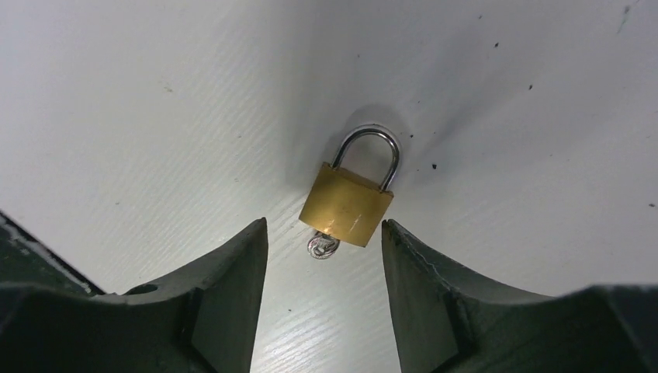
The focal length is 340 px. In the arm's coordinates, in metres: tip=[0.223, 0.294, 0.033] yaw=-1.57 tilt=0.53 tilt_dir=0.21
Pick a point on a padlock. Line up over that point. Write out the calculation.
Padlock: pixel (348, 201)
Going straight down, the gripper lands at: (326, 214)
Gap right in the picture ≈ 0.010 m
Gap up in the picture ≈ 0.008 m
Picture right, in the arm's axes = (cos(yaw), sin(yaw)) = (cos(-1.57), sin(-1.57)) = (0.001, -1.000)
Picture up, in the arm's axes = (-sin(yaw), cos(yaw)) = (1.000, 0.001)
Move = gap right · picture right + gap up · picture up = 0.010 · (0.001, -1.000) + 0.008 · (1.000, 0.001) = (0.008, -0.010) m
New position = tip + move = (0.223, 0.294) + (0.008, -0.010) = (0.231, 0.284) m
Distance to move = √(0.008² + (-0.010)²) = 0.013 m
Lined up before moving (within 0.02 m)? 0.013 < 0.02, so yes
